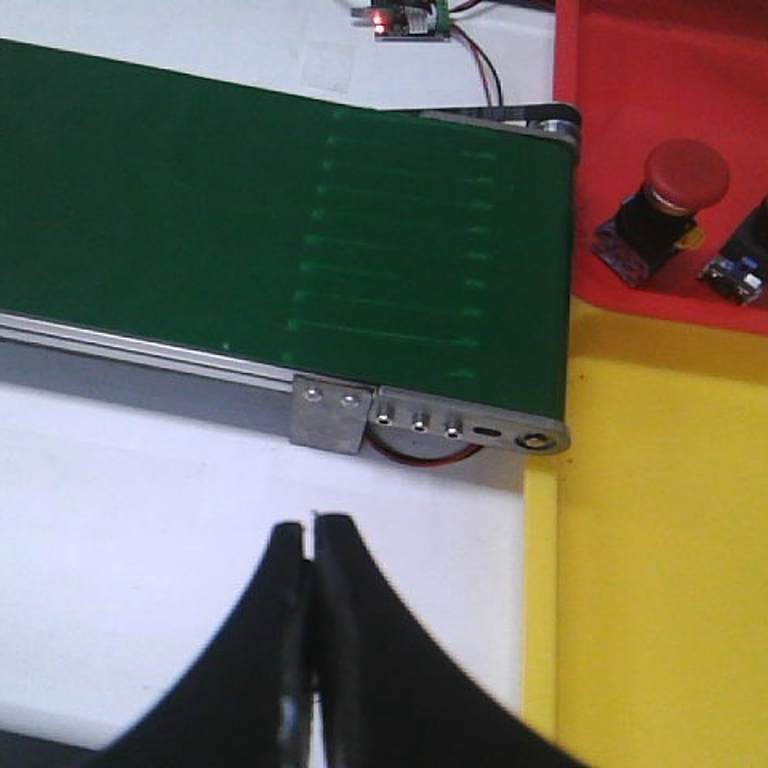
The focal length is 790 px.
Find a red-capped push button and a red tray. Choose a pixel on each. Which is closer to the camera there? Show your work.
Red-capped push button: at (685, 172), depth: about 36.3 cm
Red tray: at (724, 72), depth: about 50.1 cm
Depths: 36.3 < 50.1
Closer: red-capped push button
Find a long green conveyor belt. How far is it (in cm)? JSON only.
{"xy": [2, 188], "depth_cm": 35.1}
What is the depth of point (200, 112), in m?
0.378
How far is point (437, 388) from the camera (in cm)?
31.8
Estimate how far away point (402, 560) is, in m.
0.356
